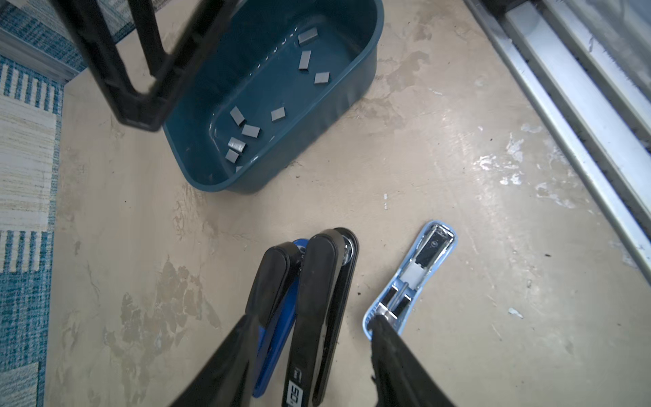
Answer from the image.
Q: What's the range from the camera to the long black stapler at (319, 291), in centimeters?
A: Close to 17.5 cm.
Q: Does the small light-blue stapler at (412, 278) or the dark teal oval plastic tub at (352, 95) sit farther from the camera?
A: It's the dark teal oval plastic tub.
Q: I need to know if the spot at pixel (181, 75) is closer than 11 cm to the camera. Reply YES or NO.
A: YES.
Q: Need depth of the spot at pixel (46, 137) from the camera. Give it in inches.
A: Looks like 19.3 in.
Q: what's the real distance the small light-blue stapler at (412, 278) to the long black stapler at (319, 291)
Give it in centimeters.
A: Looks like 8.1 cm.
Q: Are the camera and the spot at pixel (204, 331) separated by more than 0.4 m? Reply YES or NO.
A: NO.
